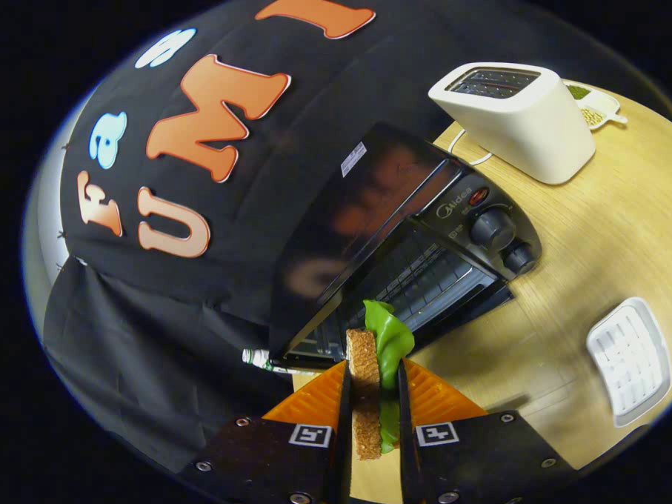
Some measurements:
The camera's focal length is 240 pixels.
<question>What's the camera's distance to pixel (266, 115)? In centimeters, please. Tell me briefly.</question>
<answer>Pixel (266, 115) is at a depth of 43.2 cm.</answer>
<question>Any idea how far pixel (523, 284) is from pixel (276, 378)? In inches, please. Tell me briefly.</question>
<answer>The segment joining pixel (523, 284) and pixel (276, 378) has a length of 40.9 in.</answer>
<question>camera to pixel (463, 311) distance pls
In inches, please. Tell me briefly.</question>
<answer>The camera sees pixel (463, 311) at a depth of 9.8 in.</answer>
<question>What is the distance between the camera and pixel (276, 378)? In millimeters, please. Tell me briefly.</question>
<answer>Pixel (276, 378) has a depth from the camera of 914 mm.</answer>
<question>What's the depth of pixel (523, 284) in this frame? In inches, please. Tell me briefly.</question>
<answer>Along the camera's viewing axis, pixel (523, 284) is 8.5 in out.</answer>
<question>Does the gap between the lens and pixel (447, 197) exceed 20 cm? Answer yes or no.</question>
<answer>No</answer>
